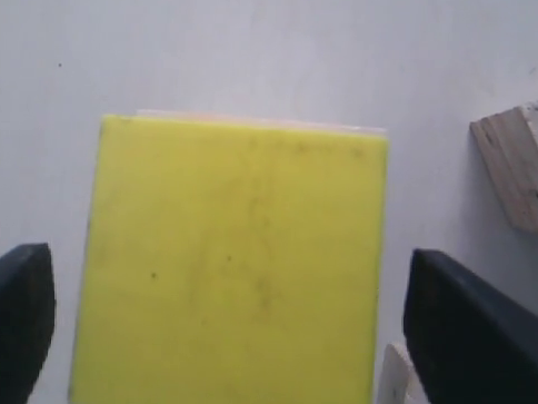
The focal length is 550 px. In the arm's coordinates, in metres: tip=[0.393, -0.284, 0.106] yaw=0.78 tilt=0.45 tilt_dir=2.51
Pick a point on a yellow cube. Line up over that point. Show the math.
Yellow cube: at (230, 285)
Spot straight below the gripper: (237, 286)
Offset right in the picture ≈ -0.001 m
Offset up in the picture ≈ 0.002 m
Picture right, in the arm's axes = (cos(yaw), sin(yaw)) = (cos(0.78), sin(0.78)) = (0.711, 0.703)
Picture up, in the arm's axes = (-sin(yaw), cos(yaw)) = (-0.703, 0.711)
Move = offset right × picture right + offset up × picture up = -0.001 × (0.711, 0.703) + 0.002 × (-0.703, 0.711) = (-0.002, 0.001) m
Target = tip + move = (0.393, -0.284) + (-0.002, 0.001) = (0.391, -0.283) m
Distance to move = √((-0.002)² + 0.001²) = 0.002 m
Lined up already (within 0.02 m)? 0.002 < 0.02, so yes
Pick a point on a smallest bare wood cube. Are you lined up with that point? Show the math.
Smallest bare wood cube: at (532, 144)
Spot straight below the gripper: (237, 286)
Offset right in the picture ≈ 0.101 m
Offset up in the picture ≈ 0.038 m
Picture right, in the arm's axes = (cos(yaw), sin(yaw)) = (cos(0.78), sin(0.78)) = (0.711, 0.703)
Picture up, in the arm's axes = (-sin(yaw), cos(yaw)) = (-0.703, 0.711)
Move = offset right × picture right + offset up × picture up = 0.101 × (0.711, 0.703) + 0.038 × (-0.703, 0.711) = (0.045, 0.098) m
Target = tip + move = (0.393, -0.284) + (0.045, 0.098) = (0.438, -0.186) m
Distance to move = √(0.045² + 0.098²) = 0.108 m
Lined up (within 0.02 m)? 0.108 ≥ 0.02, so no
